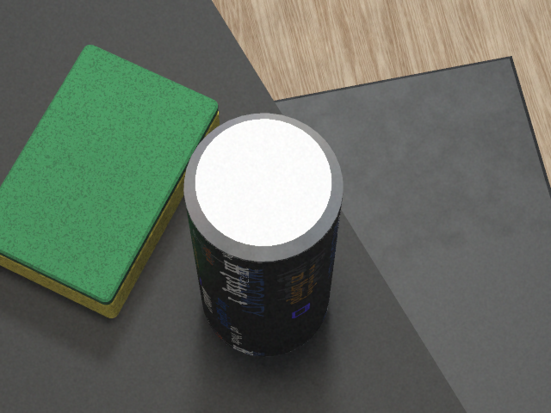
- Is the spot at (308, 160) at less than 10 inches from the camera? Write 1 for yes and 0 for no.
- 0
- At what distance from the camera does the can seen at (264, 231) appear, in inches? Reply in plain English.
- The z-distance from the camera to the can seen at (264, 231) is 18.1 inches.
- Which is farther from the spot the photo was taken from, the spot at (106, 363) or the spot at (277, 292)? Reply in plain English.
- Of the pair the spot at (106, 363) and the spot at (277, 292), the one farther out is the spot at (106, 363).
